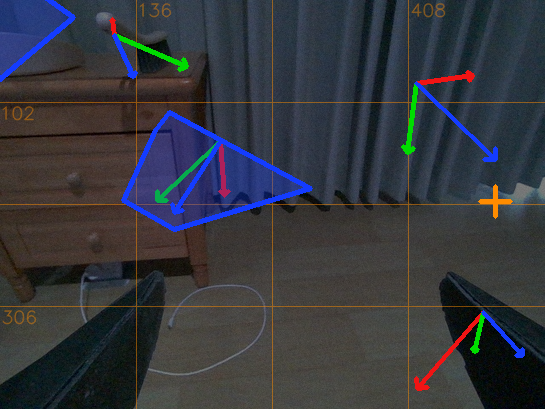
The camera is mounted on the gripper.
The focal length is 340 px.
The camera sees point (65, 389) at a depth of 0.060 metres.
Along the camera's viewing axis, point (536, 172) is 1.164 metres out.
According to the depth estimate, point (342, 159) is 1.082 metres from the camera.
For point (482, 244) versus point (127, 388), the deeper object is point (482, 244).
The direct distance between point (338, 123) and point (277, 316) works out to 0.569 metres.
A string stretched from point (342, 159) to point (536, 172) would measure 0.695 metres.
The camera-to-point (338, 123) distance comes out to 0.990 metres.
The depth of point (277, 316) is 0.808 metres.
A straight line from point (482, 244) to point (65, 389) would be 1.203 metres long.
